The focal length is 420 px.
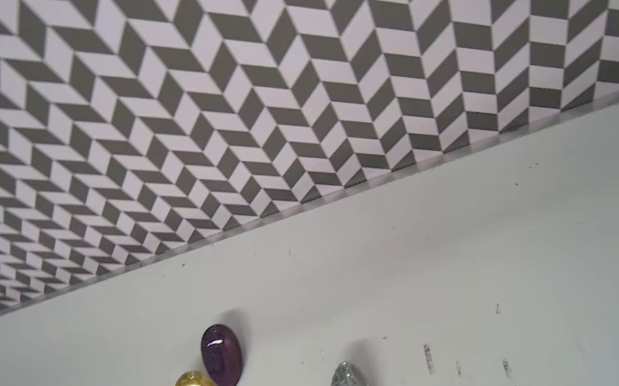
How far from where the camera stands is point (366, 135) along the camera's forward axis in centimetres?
39.0

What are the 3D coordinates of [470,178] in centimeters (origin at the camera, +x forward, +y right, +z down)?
(38.1, 13.9, -0.8)

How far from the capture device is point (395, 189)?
400 millimetres

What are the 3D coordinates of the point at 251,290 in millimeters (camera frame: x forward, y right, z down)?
(397, -57, 91)

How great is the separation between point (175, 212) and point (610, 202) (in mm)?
378

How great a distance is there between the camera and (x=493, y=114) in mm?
387

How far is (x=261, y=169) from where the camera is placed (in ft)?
1.33

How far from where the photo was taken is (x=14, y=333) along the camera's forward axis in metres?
0.50

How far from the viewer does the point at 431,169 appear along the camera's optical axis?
1.302 feet

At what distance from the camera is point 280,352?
1.146 ft

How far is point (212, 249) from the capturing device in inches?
17.50

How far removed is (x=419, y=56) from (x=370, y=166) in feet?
0.34

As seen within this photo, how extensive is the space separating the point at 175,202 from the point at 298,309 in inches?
6.49

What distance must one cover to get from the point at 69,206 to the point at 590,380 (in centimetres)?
45.6

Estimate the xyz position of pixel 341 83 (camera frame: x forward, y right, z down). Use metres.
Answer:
(0.350, 0.025, -0.078)

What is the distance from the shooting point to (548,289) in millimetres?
305

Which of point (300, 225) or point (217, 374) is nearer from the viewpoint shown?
point (217, 374)

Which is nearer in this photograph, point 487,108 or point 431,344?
point 431,344

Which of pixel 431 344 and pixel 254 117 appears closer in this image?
pixel 431 344

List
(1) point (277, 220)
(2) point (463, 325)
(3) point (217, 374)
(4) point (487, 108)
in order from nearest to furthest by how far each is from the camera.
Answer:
(2) point (463, 325)
(3) point (217, 374)
(4) point (487, 108)
(1) point (277, 220)

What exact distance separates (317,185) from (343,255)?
0.08m

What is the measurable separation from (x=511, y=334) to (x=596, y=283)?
0.07 meters

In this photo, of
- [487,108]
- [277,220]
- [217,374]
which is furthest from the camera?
[277,220]
